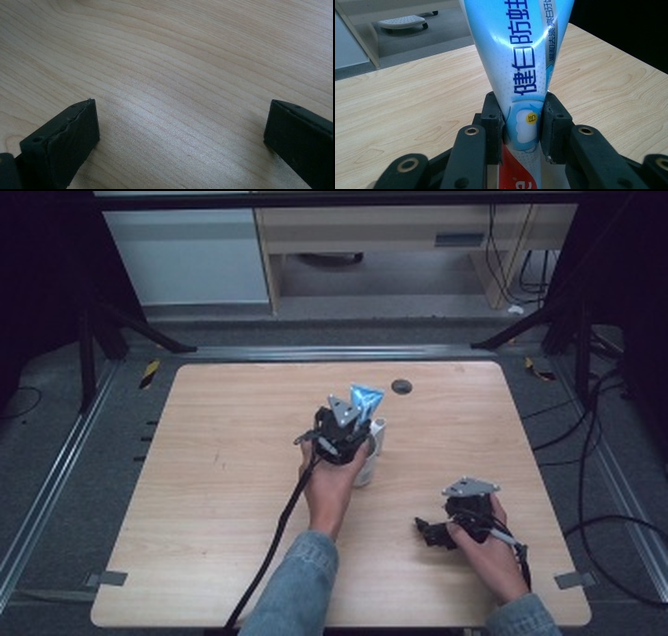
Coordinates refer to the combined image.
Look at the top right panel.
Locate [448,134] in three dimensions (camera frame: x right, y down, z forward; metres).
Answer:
(-0.072, 0.054, 0.231)

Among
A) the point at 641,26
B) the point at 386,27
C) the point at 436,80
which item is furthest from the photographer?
the point at 386,27

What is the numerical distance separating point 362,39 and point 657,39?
176.1cm

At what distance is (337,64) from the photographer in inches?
45.72

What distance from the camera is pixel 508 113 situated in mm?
86

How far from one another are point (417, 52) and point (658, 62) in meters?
1.636

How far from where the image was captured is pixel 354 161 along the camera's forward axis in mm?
205

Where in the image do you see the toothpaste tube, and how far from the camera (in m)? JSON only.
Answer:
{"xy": [520, 71], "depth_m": 0.079}

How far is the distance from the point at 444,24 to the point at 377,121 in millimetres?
1795

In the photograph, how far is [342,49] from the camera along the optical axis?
112.3 cm

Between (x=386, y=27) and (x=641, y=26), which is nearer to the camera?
(x=641, y=26)

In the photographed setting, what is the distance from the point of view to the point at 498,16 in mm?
76

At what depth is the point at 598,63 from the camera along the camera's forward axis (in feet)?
1.126

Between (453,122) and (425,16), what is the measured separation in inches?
83.39

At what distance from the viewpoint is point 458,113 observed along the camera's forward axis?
10.11 inches

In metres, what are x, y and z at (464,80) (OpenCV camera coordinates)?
(-0.068, -0.026, 0.308)

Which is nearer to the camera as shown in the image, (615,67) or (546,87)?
(546,87)

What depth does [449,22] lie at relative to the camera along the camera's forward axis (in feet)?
6.056
